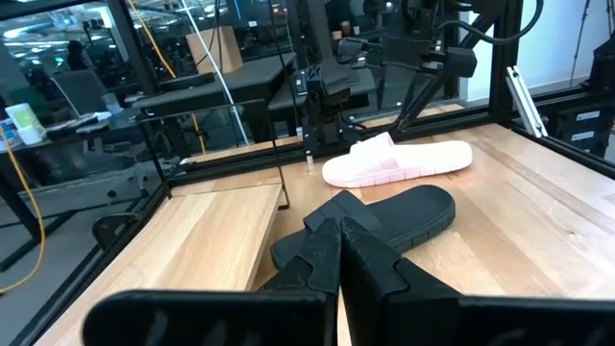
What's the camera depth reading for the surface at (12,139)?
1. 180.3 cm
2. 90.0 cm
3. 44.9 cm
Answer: 1. 180.3 cm
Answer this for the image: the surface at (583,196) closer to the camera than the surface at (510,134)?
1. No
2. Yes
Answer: 2. Yes
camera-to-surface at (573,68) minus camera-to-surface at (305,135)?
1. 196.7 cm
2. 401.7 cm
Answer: 1. 196.7 cm
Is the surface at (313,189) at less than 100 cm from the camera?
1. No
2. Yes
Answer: 2. Yes
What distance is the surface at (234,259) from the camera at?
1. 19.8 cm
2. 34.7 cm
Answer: 2. 34.7 cm
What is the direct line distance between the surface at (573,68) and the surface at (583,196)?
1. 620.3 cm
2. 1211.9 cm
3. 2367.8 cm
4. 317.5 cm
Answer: 4. 317.5 cm
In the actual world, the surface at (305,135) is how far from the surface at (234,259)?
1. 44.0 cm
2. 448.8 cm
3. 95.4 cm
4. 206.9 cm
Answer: 1. 44.0 cm
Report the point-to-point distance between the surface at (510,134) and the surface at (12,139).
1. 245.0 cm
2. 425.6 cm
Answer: 1. 245.0 cm
